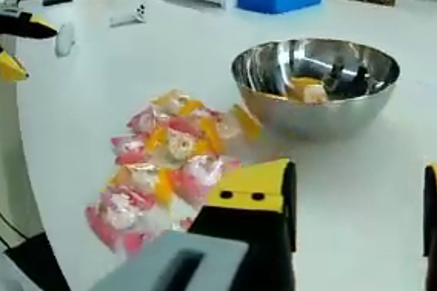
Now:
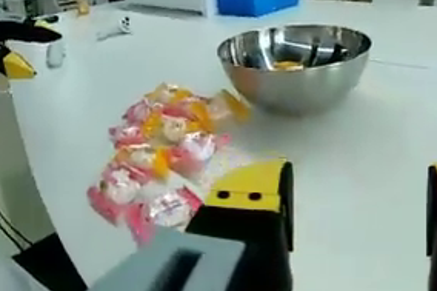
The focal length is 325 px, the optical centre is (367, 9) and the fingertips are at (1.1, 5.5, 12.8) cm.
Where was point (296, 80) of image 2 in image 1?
[316, 111]
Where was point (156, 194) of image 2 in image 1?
[158, 224]
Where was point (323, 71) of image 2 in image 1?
[348, 104]
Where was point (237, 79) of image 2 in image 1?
[251, 101]
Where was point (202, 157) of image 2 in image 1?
[208, 183]
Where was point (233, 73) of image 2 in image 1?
[247, 94]
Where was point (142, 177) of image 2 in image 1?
[143, 204]
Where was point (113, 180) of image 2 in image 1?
[112, 206]
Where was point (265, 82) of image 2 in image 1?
[281, 108]
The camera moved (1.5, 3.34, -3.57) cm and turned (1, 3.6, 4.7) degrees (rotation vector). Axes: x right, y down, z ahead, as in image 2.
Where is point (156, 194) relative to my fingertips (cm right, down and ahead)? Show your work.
In image 1: (158, 224)
Lens distortion: too large to triangulate
Depth: about 20.6 cm
Right of the camera: about -18.6 cm
Down from the camera: about 16.4 cm
Offset = (right, down, depth) - fingertips = (-18.6, 16.4, 20.6) - (1.1, 5.5, 12.8) = (-19.7, 10.9, 7.8) cm
Would the fingertips close on that exact spot? no
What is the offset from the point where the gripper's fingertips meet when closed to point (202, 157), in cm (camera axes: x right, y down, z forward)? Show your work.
In image 1: (208, 183)
Lens distortion: too large to triangulate
Depth: about 27.6 cm
Right of the camera: about -16.9 cm
Down from the camera: about 15.2 cm
Offset = (right, down, depth) - fingertips = (-16.9, 15.2, 27.6) - (1.1, 5.5, 12.8) = (-18.0, 9.7, 14.8) cm
Would the fingertips close on that exact spot? no
